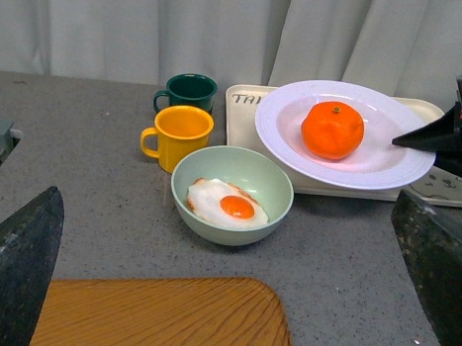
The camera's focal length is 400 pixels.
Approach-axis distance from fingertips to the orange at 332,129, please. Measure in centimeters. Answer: 32.4
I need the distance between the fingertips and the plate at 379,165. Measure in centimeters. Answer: 41.2
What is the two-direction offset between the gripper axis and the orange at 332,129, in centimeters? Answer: right 16.1; down 16.6
